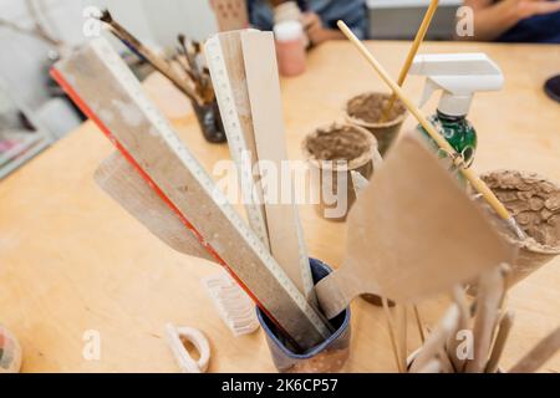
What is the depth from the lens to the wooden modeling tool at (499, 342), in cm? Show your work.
Edges: (509, 311), (490, 373)
Physical size parallel to the image plane ≈ 4.5 cm
Apparent size = √((509 − 490)² + (373 − 311)²) = 65 px
Focal length ≈ 320 px
Distance from the camera = focal length × physical size ÷ apparent size = 320 × 4.5 ÷ 65 = 22.2 cm
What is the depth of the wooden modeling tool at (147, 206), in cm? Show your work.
Edges: (107, 156), (214, 261)
Physical size parallel to the image plane ≈ 12.4 cm
Apparent size = √((214 − 107)² + (261 − 156)²) = 150 px
Distance from the camera = focal length × physical size ÷ apparent size = 320 × 12.4 ÷ 150 = 26.5 cm
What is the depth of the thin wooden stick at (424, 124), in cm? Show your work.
Edges: (337, 23), (525, 239)
Physical size parallel to the image plane ≈ 26.5 cm
Apparent size = √((525 − 337)² + (239 − 23)²) = 286 px
Distance from the camera = focal length × physical size ÷ apparent size = 320 × 26.5 ÷ 286 = 29.7 cm
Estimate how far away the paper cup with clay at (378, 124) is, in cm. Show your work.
Edges: (347, 100), (390, 146)
Physical size parallel to the image plane ≈ 10.6 cm
Apparent size = √((390 − 347)² + (146 − 100)²) = 63 px
Distance from the camera = focal length × physical size ÷ apparent size = 320 × 10.6 ÷ 63 = 53.8 cm
